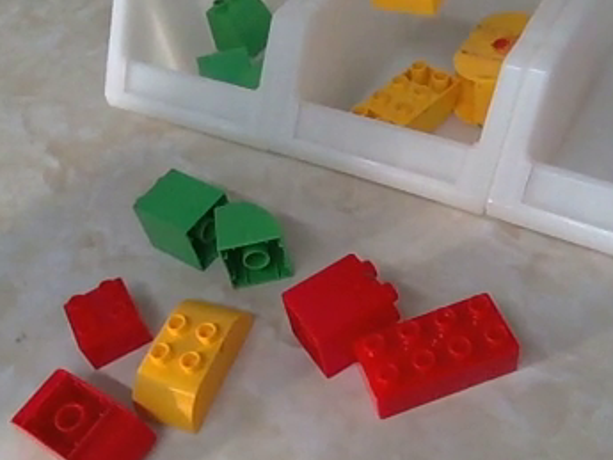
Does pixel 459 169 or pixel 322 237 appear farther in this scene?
pixel 322 237

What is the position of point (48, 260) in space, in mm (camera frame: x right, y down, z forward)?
(-144, 17, 390)

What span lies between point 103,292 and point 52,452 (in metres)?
0.081

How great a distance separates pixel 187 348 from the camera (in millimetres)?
311

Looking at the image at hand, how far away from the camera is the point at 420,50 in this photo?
1.488 feet

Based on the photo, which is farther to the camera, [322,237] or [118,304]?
[322,237]

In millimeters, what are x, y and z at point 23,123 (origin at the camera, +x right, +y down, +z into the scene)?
(-192, -72, 480)

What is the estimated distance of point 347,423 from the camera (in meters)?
0.295

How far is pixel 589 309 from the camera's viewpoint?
0.313 meters

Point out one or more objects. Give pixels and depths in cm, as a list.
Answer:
- yellow wedge [192,363]: 30.3 cm
- tray [388,160]: 34.4 cm

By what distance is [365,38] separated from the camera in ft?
1.353

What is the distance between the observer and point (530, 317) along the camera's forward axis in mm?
315

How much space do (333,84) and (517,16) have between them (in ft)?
0.366

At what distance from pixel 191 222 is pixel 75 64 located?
235 millimetres

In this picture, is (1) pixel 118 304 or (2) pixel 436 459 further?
(1) pixel 118 304

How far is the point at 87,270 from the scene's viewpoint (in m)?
0.379

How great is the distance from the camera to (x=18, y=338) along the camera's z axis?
0.356 meters

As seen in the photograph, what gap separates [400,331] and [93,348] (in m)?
0.144
